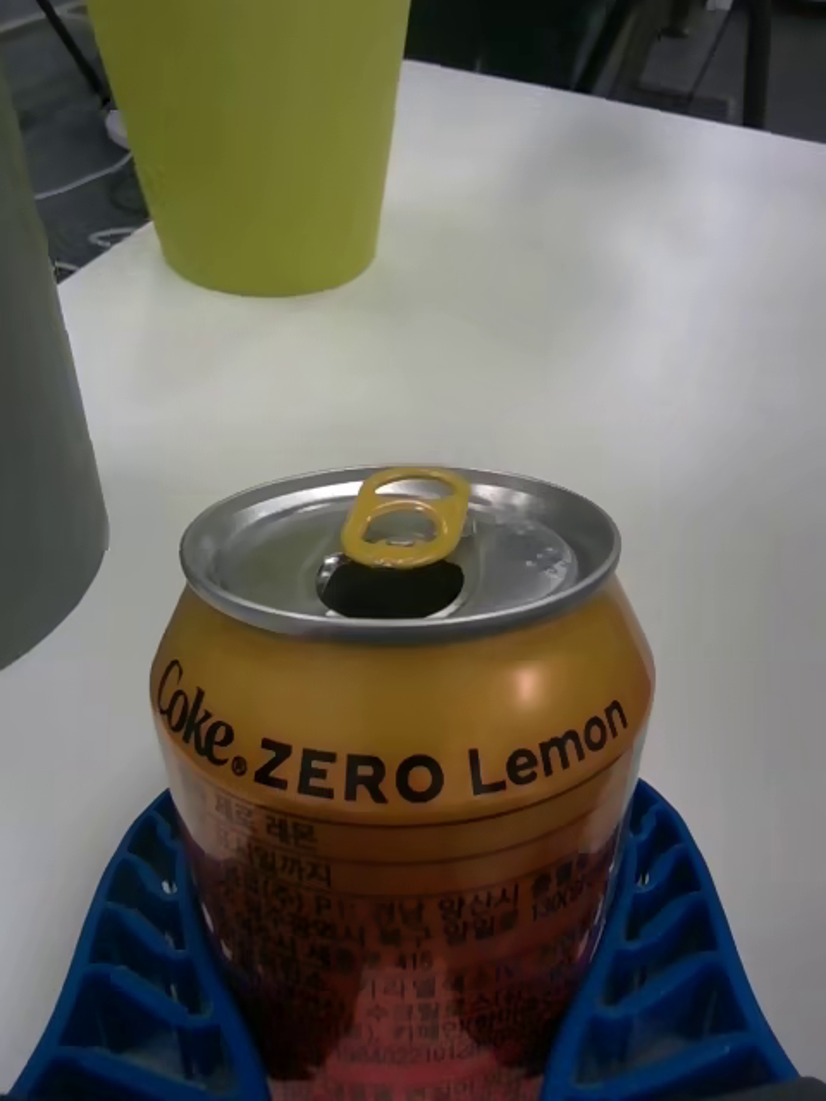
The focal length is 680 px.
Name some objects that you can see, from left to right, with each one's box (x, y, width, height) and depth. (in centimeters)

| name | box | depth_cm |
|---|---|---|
| gray cup | [0, 74, 108, 593] | 25.9 |
| yellow-green cup | [89, 0, 321, 296] | 38.1 |

